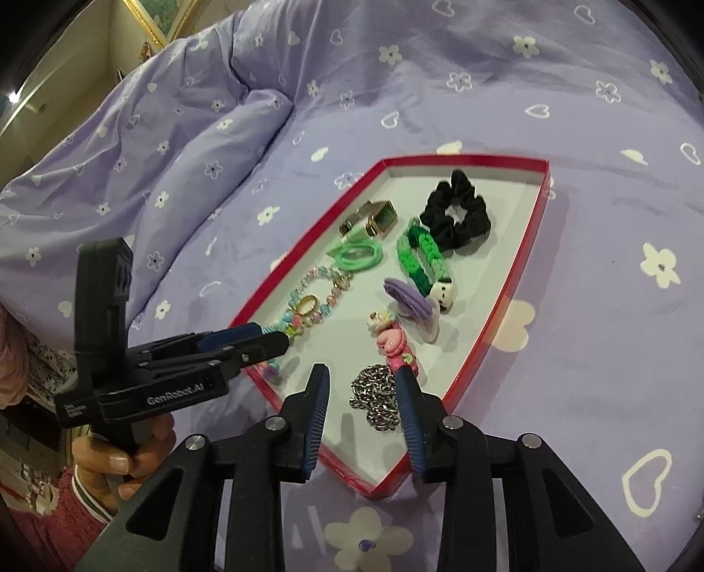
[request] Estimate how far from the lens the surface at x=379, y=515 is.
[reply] about 4.3 in
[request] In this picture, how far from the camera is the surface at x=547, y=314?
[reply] about 5.5 in
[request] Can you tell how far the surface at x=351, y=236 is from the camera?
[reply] about 9.8 in
